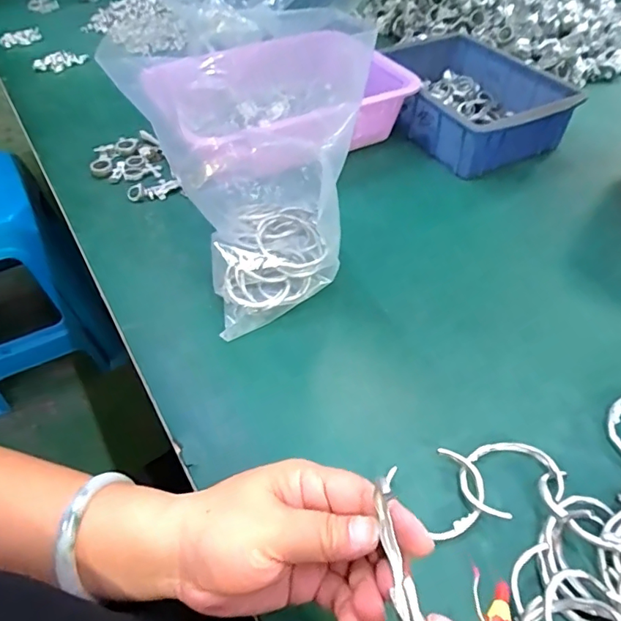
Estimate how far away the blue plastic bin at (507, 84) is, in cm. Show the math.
Endpoints: (385, 52), (563, 135)
True size ≈ 26.6 cm
Apparent size = √((563 - 385)² + (135 - 52)²) = 196 px
Focal length ≈ 490 px
Distance from the camera = focal length × true size / apparent size = 490 × 26.6 / 196 = 66.5 cm
